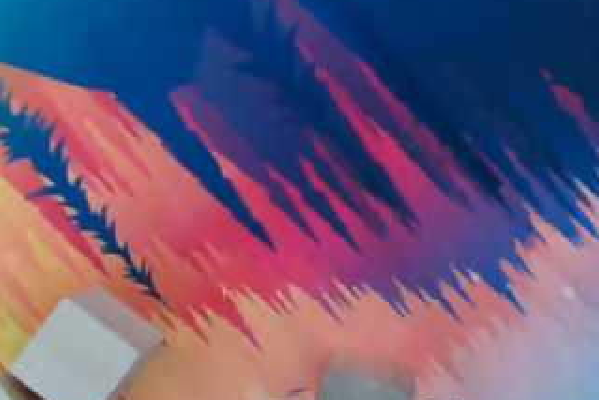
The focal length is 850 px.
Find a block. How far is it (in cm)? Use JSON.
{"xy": [92, 346], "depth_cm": 26.7}
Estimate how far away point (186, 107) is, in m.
0.293
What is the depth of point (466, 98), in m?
0.288
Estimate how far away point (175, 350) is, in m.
0.296
